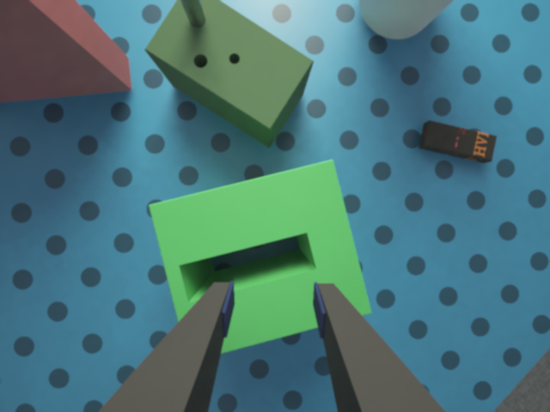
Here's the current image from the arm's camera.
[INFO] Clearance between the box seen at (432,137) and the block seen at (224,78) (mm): 91
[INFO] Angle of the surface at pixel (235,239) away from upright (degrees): 90
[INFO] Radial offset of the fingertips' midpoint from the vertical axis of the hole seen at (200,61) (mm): 120
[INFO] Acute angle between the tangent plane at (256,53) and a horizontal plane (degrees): 0
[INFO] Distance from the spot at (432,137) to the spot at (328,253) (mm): 125
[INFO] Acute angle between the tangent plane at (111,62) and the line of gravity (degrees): 0
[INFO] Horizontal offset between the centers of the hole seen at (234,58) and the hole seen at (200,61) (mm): 19
